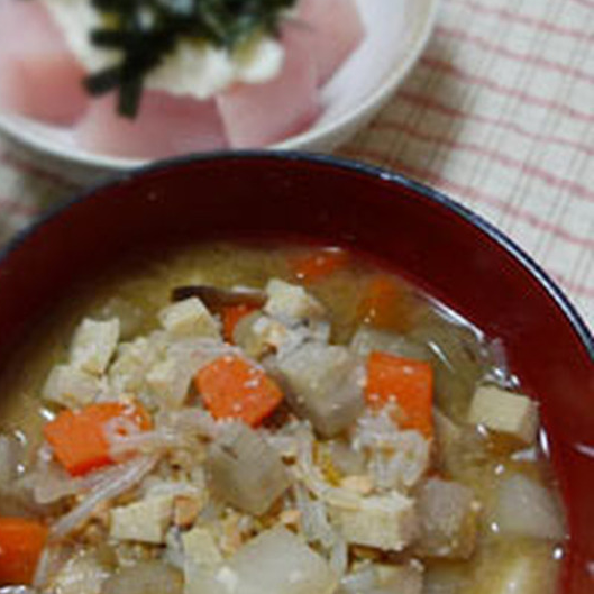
From the camera, how far is the spot at <89, 264> (cm)? Answer in a sentence. Looking through the camera, the spot at <89, 264> is about 33.2cm away.
How much further away from here is the spot at <11, 193> than the spot at <215, 305> (cm)? Answer in a sentence. Subtracting the depth of the spot at <215, 305> from that of the spot at <11, 193> gives 7.4cm.
Find the real distance, not the image one, between the white tofu block near <378, 521> and the spot at <215, 305>. Give it in cm. Answer in a sentence. The segment joining the white tofu block near <378, 521> and the spot at <215, 305> has a length of 6.1cm.
How far would I have to move to get from the diced carrot near <89, 433> to the spot at <11, 193> in a straight line (cm)? Answer in a sentence. In the real scene, the diced carrot near <89, 433> and the spot at <11, 193> are separated by 11.1cm, point to point.
The spot at <36, 317> is how far from the spot at <89, 264> (cm)? Answer in a sentence. The spot at <36, 317> lies at a distance from the spot at <89, 264> of about 1.5cm.
From where the camera stands, is the spot at <36, 317> or the white tofu block near <378, 521> closer? Answer in a sentence. In this photo, of the spot at <36, 317> and the white tofu block near <378, 521>, the one closer to the camera is the white tofu block near <378, 521>.
How much distance separates the camera from the diced carrot near <89, 433> (cm)? Use a full sentence. The camera's distance to the diced carrot near <89, 433> comes out to 30.0cm.
